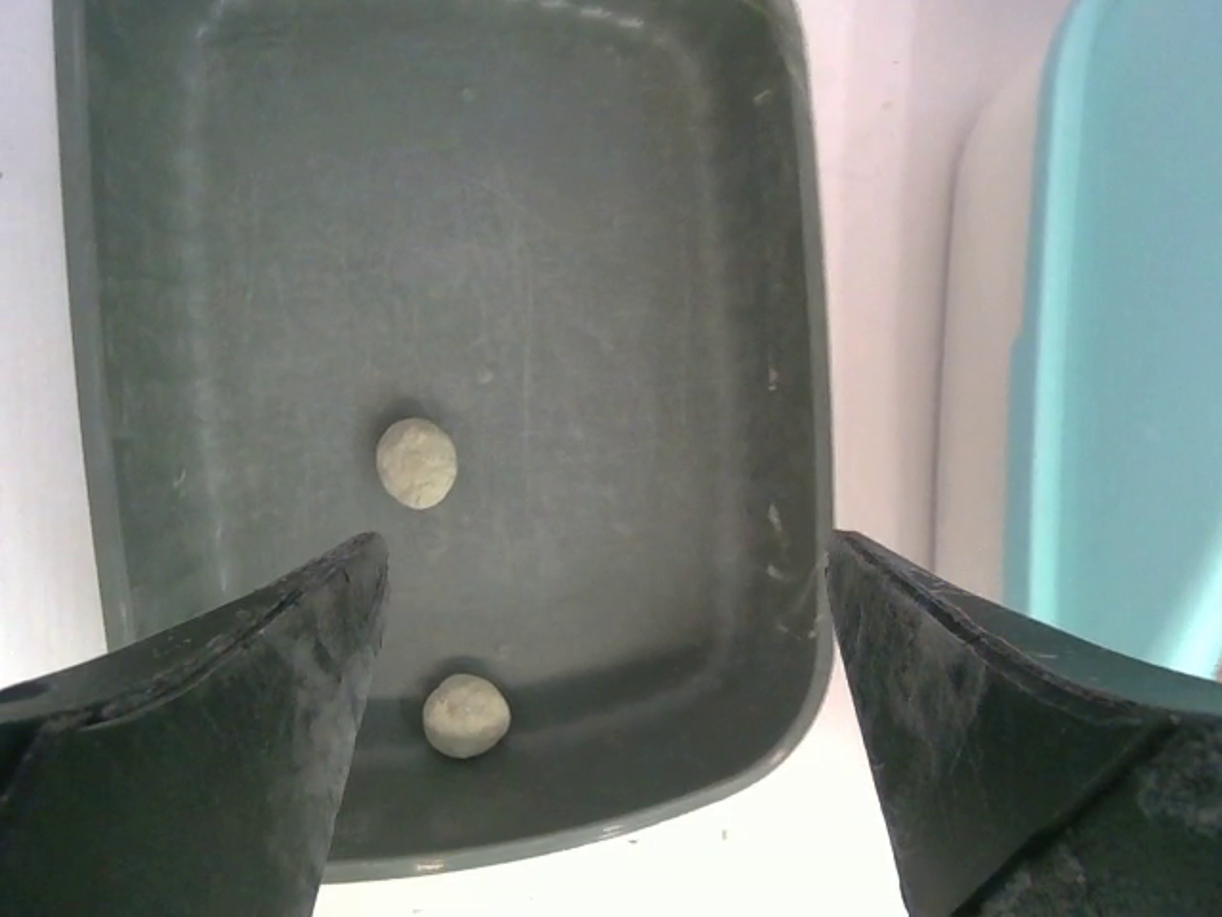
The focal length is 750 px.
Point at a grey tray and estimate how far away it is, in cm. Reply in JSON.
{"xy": [520, 224], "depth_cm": 31.9}
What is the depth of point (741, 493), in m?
0.342
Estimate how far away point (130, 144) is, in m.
0.248
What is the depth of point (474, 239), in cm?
31.4
